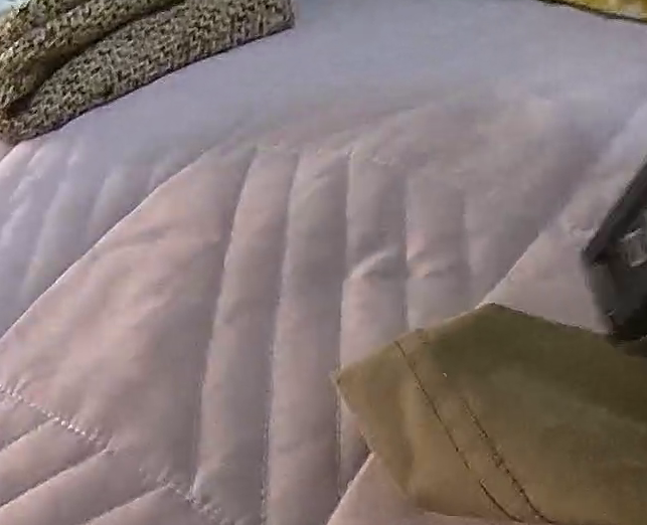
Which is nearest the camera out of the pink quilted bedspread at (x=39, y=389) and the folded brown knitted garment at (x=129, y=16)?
The nearer one is the pink quilted bedspread.
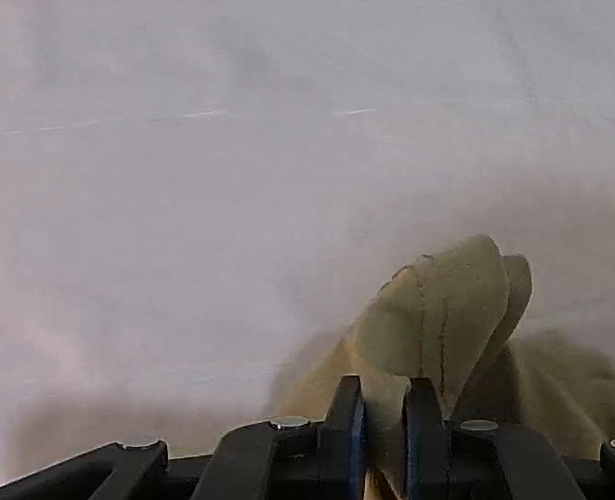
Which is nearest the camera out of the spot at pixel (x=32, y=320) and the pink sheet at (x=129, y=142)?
The nearer one is the spot at pixel (x=32, y=320).
